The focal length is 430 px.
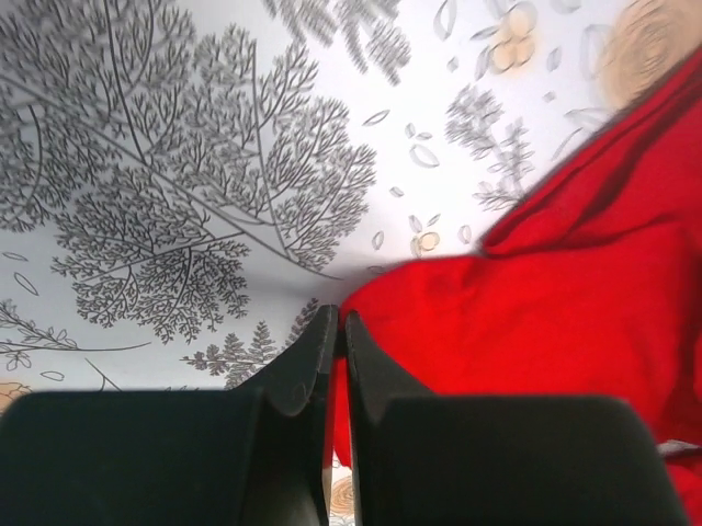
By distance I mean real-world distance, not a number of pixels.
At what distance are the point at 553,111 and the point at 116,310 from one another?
0.157m

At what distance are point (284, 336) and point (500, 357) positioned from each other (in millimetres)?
96

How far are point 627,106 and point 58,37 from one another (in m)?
0.168

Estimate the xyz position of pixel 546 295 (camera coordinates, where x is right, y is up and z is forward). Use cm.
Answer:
(8.2, -1.1, 17.2)

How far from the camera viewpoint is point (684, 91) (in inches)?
5.59

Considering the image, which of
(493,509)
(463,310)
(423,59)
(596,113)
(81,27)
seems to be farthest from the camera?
(463,310)

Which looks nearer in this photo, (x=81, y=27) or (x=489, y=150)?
(x=81, y=27)

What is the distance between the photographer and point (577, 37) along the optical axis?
12.7 cm

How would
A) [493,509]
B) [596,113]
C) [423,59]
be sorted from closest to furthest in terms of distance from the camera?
[493,509]
[423,59]
[596,113]

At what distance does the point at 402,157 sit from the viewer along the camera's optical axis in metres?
0.135

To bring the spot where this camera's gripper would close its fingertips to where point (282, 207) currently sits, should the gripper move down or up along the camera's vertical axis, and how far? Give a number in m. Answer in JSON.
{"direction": "up", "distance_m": 0.037}

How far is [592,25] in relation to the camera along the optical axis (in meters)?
0.126

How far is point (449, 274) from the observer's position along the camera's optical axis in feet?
0.524

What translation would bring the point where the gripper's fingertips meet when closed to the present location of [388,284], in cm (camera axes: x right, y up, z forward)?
(1.8, 1.2, 0.7)

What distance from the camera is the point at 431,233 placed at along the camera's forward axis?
6.00 inches

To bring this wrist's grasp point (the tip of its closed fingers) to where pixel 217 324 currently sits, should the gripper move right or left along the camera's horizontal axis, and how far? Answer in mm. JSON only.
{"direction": "left", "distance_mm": 43}

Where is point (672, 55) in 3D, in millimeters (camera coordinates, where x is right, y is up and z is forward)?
(106, 68, 137)

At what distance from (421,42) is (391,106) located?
0.061 feet

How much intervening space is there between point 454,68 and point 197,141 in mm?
76

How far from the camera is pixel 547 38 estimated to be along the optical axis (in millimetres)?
125

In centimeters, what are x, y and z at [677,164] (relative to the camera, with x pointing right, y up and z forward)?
(12.0, 3.7, 15.3)

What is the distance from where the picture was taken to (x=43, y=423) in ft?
0.104

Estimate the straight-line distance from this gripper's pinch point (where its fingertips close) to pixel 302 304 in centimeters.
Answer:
1.6

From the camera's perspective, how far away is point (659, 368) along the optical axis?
0.701ft

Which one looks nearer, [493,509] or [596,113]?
[493,509]

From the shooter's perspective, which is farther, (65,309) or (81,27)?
(65,309)

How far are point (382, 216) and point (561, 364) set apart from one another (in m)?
0.121
